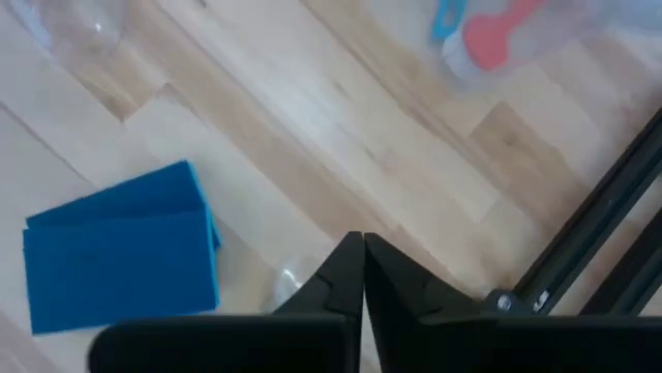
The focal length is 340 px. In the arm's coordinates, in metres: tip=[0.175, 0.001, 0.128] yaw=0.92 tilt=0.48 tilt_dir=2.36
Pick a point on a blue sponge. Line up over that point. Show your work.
Blue sponge: pixel (122, 246)
Going straight down, the gripper lands at: (332, 236)
Offset right in the image ≈ -0.133 m
Offset up in the image ≈ -0.006 m
Image right, in the arm's axes = (cos(yaw), sin(yaw)) = (cos(0.92), sin(0.92)) = (0.606, 0.796)
Image up, in the arm's axes = (-sin(yaw), cos(yaw)) = (-0.796, 0.606)
Move = offset right × image right + offset up × image up = -0.133 × (0.606, 0.796) + (-0.006) × (-0.796, 0.606) = (-0.076, -0.110) m
Goal = tip + move = (0.175, 0.001) + (-0.076, -0.110) = (0.099, -0.109) m
Distance to move = √((-0.076)² + (-0.110)²) = 0.134 m
Lined up to begin with (within 0.02 m)? 0.134 ≥ 0.02, so no
